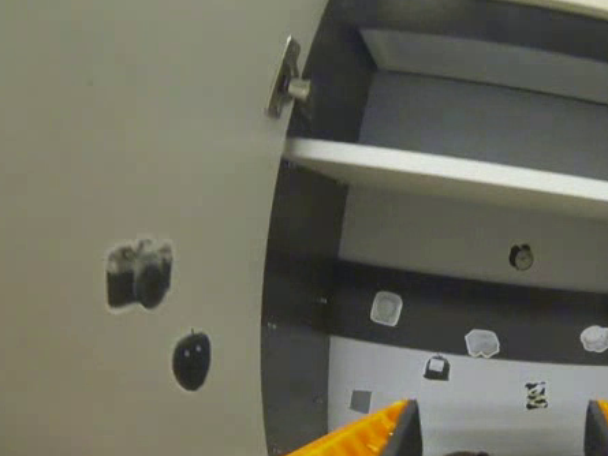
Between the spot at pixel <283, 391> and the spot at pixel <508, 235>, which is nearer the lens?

the spot at pixel <283, 391>

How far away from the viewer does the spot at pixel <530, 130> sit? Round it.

50 cm

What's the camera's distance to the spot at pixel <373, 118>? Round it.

59 cm

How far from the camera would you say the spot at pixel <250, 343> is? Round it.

32 cm

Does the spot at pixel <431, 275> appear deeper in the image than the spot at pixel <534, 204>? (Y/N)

Y

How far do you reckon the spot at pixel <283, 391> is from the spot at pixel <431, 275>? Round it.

26 cm

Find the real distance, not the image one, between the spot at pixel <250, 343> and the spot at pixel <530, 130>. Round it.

45 cm

